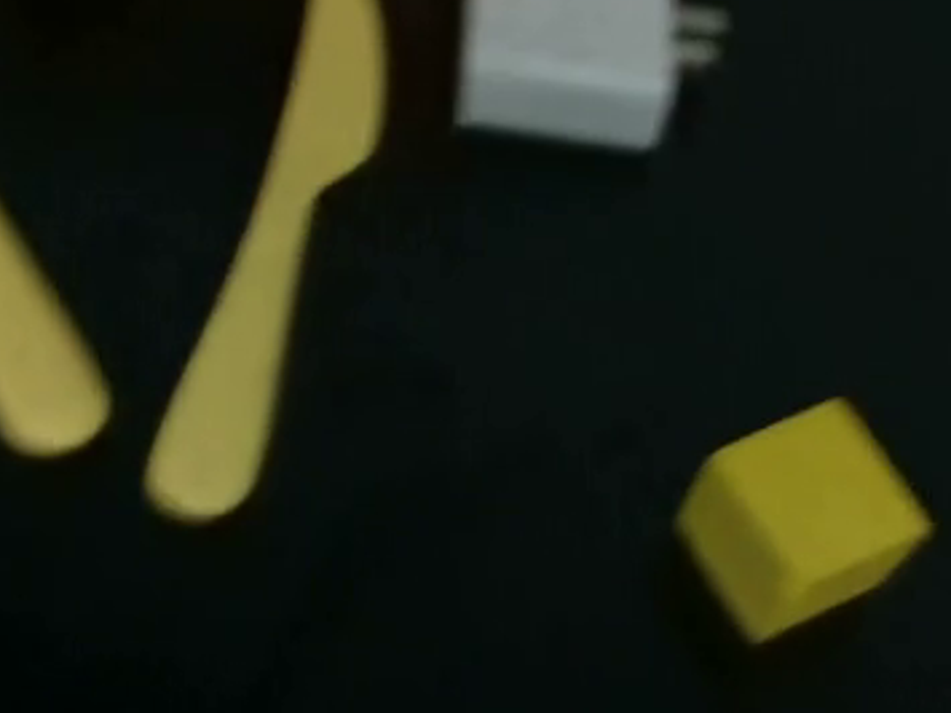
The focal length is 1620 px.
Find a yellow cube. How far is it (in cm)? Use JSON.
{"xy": [796, 521], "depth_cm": 34.5}
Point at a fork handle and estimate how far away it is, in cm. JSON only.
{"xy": [28, 360], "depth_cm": 36.5}
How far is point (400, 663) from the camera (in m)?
0.352
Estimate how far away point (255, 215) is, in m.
0.397
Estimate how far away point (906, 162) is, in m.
0.445
